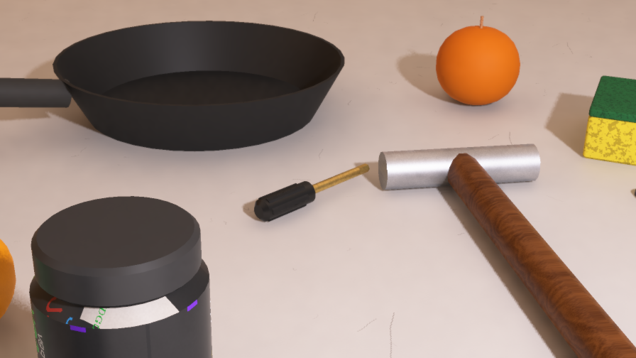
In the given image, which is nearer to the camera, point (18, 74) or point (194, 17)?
point (18, 74)

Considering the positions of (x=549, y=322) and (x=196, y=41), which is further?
(x=196, y=41)

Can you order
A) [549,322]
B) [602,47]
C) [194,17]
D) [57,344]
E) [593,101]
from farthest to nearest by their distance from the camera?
[194,17], [602,47], [593,101], [549,322], [57,344]

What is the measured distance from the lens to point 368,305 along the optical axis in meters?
0.49

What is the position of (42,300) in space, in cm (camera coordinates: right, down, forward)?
(-9.3, 4.1, 30.4)

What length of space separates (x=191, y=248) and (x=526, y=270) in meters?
0.25

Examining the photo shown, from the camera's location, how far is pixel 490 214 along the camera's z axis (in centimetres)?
55.2

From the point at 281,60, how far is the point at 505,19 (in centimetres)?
35.3

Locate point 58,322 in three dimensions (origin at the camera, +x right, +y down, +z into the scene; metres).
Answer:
(-0.085, 0.047, 0.297)

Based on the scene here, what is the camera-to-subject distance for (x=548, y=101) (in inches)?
31.66

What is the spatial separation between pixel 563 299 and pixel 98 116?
1.277ft

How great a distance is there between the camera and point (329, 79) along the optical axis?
0.71 m

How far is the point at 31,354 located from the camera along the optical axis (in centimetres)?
44.7

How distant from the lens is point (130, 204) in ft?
1.09

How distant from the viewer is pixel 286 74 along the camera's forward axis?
831 millimetres

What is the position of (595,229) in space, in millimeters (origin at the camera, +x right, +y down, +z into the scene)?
(178, 33, 580)

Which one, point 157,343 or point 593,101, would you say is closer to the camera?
point 157,343

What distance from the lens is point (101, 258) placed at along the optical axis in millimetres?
295

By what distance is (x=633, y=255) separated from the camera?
55.0 centimetres

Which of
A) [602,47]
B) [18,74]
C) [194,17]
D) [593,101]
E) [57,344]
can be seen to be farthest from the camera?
[194,17]

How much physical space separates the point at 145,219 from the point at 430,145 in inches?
16.31

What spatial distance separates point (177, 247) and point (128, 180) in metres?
0.34

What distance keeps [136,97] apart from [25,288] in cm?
30.9
